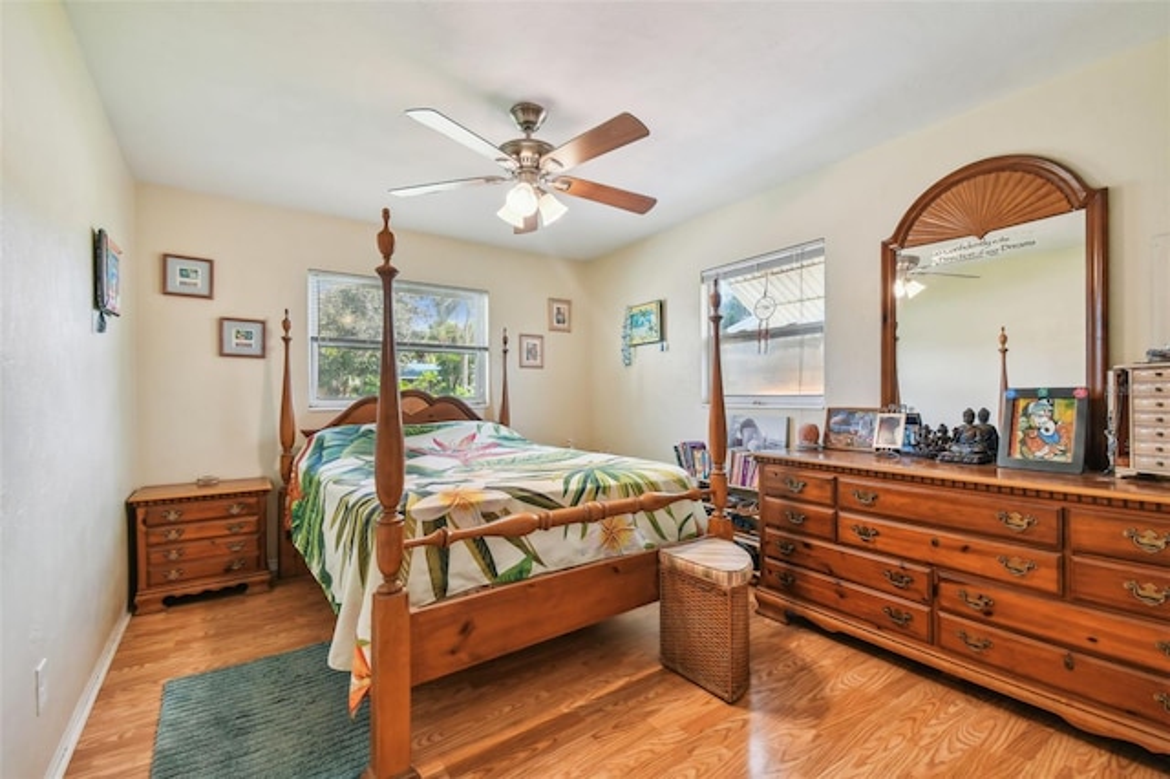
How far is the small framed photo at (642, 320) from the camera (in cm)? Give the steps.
Edges: (644, 302), (644, 345)
Physical size ≈ 35.5 cm
Apparent size = 345 - 302 = 43 px
Focal length ≈ 530 px
Depth = focal length × physical size / apparent size = 530 × 35.5 / 43 = 437.6 cm
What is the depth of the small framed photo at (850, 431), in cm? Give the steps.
Edges: (824, 429), (875, 429)
Physical size ≈ 27.2 cm
Apparent size = 875 - 824 = 51 px
Depth = focal length × physical size / apparent size = 530 × 27.2 / 51 = 282.7 cm
